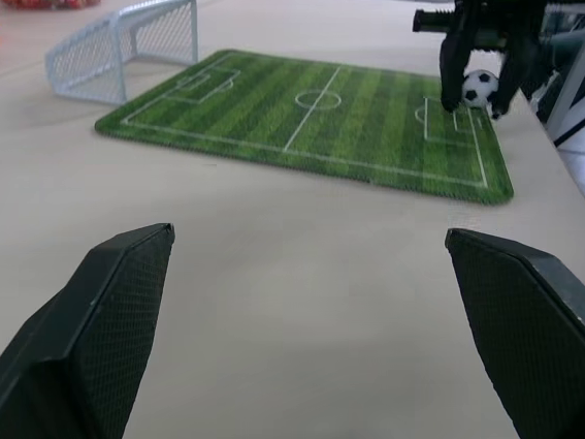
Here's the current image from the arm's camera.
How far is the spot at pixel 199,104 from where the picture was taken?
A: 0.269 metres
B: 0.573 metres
A
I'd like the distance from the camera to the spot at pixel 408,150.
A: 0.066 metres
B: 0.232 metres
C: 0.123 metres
B
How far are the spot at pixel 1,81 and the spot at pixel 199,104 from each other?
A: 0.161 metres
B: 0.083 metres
A
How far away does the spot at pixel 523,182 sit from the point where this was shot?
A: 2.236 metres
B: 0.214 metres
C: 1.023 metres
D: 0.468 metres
B
